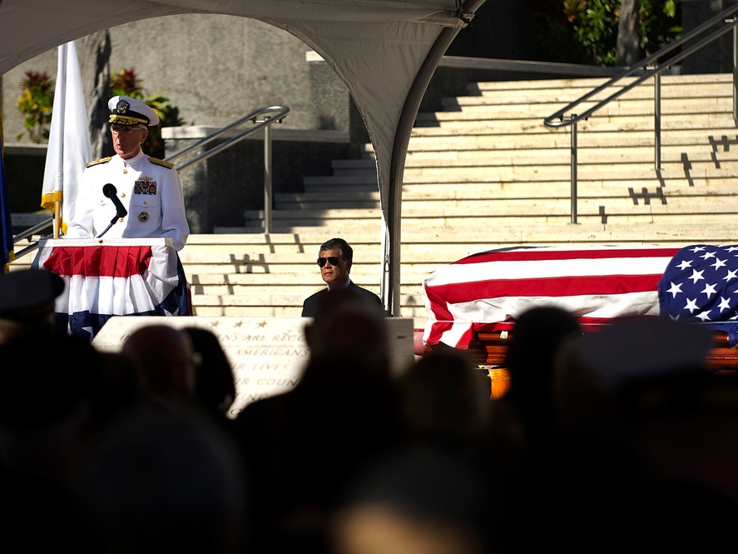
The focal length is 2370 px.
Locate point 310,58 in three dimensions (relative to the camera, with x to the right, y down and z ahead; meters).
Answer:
(-0.62, -2.31, 25.06)

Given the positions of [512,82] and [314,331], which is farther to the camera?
[512,82]

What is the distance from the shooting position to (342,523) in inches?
112

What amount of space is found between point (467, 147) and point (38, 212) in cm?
518

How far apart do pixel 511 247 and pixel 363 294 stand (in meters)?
3.84

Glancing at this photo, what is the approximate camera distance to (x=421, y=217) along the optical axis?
68.3 ft

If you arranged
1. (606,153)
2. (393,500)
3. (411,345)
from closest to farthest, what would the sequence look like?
(393,500), (411,345), (606,153)

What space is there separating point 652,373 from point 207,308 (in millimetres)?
13862

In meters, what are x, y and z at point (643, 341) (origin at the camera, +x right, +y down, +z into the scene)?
(0.49, 0.11, 4.23)

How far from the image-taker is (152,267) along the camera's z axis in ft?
39.4

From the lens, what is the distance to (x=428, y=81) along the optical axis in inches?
559

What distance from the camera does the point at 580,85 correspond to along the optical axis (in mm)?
24211

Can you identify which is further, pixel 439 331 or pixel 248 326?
pixel 439 331

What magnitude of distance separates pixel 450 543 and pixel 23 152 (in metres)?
23.6

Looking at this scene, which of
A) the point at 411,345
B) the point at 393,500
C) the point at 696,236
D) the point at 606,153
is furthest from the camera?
the point at 606,153

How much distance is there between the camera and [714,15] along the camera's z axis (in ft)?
84.2

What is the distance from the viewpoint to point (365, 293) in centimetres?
1261

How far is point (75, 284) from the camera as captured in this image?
12068mm

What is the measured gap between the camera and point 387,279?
576 inches

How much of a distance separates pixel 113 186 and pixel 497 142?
9.99 meters

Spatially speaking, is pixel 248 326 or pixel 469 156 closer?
pixel 248 326

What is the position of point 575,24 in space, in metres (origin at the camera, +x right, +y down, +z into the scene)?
(2.80, -3.42, 32.12)

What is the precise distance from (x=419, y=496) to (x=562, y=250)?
12.3 meters
